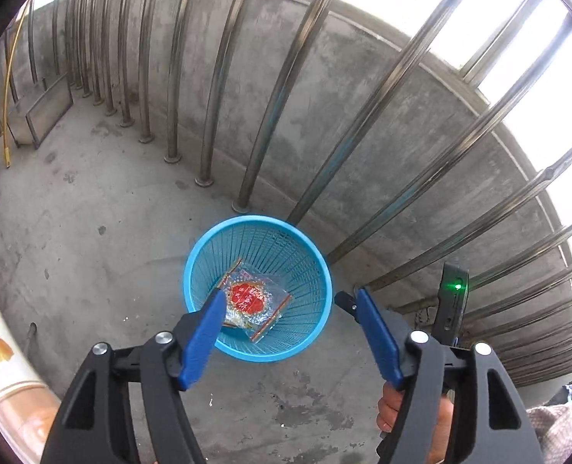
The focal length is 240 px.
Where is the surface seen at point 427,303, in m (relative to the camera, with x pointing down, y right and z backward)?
(0.201, 0.397, -0.557)

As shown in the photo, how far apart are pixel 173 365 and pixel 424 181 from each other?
420 mm

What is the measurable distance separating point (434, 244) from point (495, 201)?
229mm

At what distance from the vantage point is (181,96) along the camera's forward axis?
0.647 meters

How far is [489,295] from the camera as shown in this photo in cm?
56.7

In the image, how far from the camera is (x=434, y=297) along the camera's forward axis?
1.753ft

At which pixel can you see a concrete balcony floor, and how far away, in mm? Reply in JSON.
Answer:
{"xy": [99, 219], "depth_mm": 519}

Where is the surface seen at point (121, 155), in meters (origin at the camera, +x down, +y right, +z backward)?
(-0.258, -0.559, -0.631)

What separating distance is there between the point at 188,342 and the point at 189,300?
10.88 inches

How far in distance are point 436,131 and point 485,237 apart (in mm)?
326

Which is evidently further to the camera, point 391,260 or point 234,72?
point 391,260

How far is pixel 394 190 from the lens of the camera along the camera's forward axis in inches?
21.61

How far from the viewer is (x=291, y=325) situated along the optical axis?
1.420 ft

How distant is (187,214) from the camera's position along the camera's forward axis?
625 mm

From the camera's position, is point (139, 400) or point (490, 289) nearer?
point (139, 400)

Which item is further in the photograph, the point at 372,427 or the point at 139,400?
the point at 372,427

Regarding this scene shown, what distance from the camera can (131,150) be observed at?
25.68 inches

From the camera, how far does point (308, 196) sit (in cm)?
51.2
